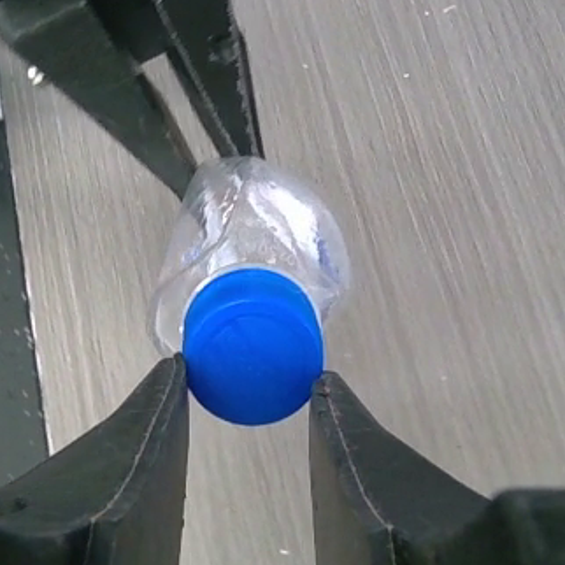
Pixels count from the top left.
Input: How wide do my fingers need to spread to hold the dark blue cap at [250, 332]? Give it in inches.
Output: Around 1.1in
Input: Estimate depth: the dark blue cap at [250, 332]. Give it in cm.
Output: Around 13.7cm
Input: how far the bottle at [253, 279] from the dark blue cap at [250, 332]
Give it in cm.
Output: Around 1.3cm
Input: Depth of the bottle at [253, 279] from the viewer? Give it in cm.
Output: Around 14.4cm
